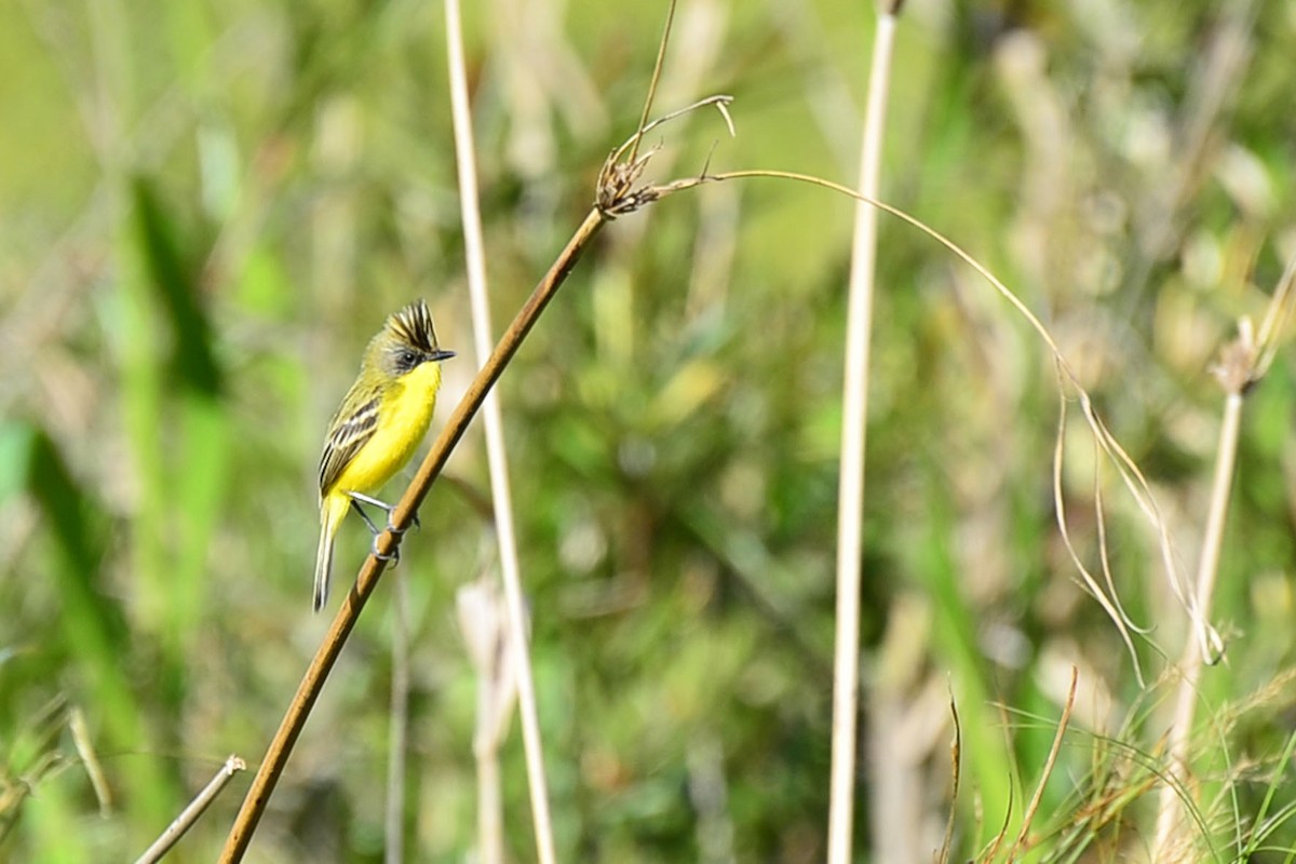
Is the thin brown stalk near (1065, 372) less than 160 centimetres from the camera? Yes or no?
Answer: Yes.
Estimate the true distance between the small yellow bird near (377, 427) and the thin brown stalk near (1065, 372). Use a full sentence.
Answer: As the crow flies, the small yellow bird near (377, 427) to the thin brown stalk near (1065, 372) is 29.4 centimetres.
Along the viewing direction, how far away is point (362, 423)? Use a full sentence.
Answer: Point (362, 423) is at a depth of 92.3 centimetres.
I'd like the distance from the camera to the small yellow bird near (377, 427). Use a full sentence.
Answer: The image puts the small yellow bird near (377, 427) at a depth of 91.5 centimetres.
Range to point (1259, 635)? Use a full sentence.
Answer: Relative to the camera, point (1259, 635) sits at a depth of 111.2 centimetres.
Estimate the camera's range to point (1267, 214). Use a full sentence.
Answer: Point (1267, 214) appears at a camera distance of 117.9 centimetres.
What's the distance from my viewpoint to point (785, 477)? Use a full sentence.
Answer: The range from the camera to point (785, 477) is 123.1 centimetres.
